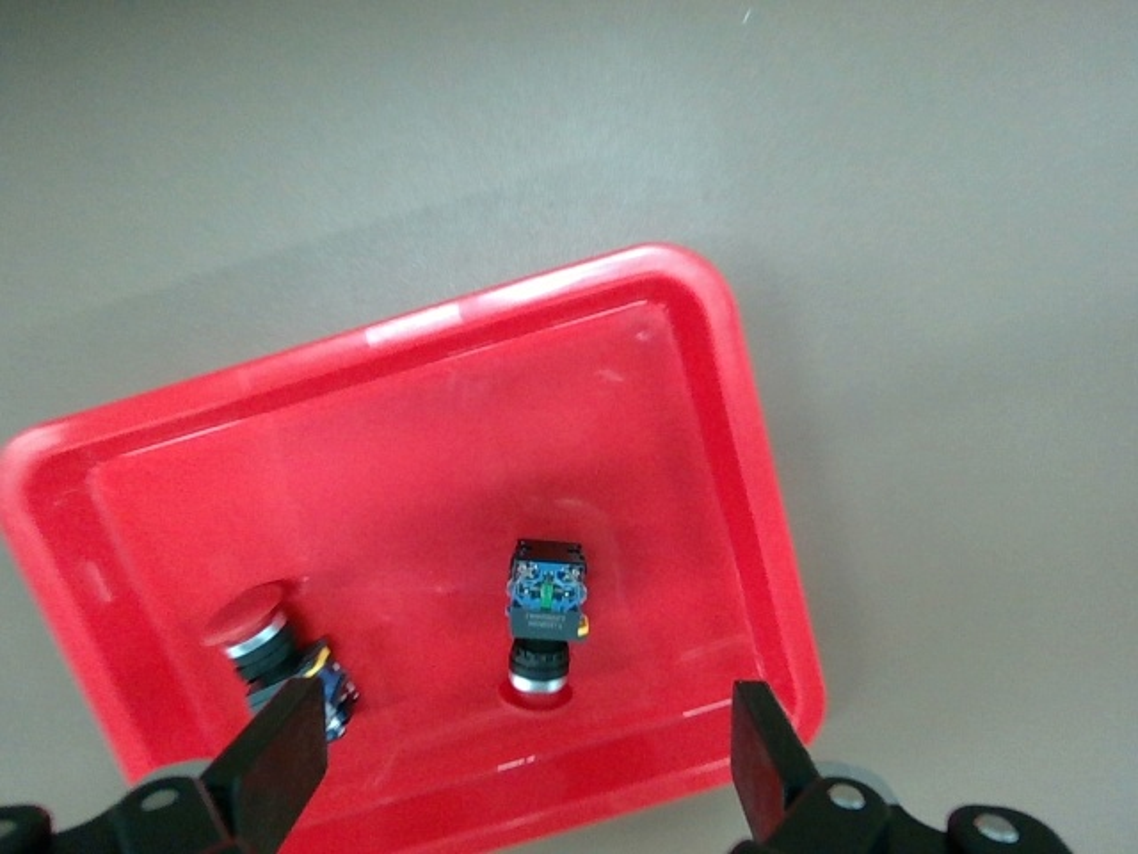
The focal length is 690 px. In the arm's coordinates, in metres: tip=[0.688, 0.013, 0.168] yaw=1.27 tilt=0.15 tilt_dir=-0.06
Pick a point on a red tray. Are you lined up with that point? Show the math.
Red tray: at (368, 467)
Going straight down, the gripper lands at: (539, 479)
Offset right in the picture ≈ -0.081 m
Offset up in the picture ≈ 0.009 m
Picture right, in the arm's axes = (cos(yaw), sin(yaw)) = (cos(1.27), sin(1.27)) = (0.296, 0.955)
Picture up, in the arm's axes = (-sin(yaw), cos(yaw)) = (-0.955, 0.296)
Move = offset right × picture right + offset up × picture up = -0.081 × (0.296, 0.955) + 0.009 × (-0.955, 0.296) = (-0.033, -0.075) m
New position = tip + move = (0.688, 0.013) + (-0.033, -0.075) = (0.655, -0.062) m
Distance to move = √((-0.033)² + (-0.075)²) = 0.082 m
Lined up (within 0.02 m)? 0.082 ≥ 0.02, so no
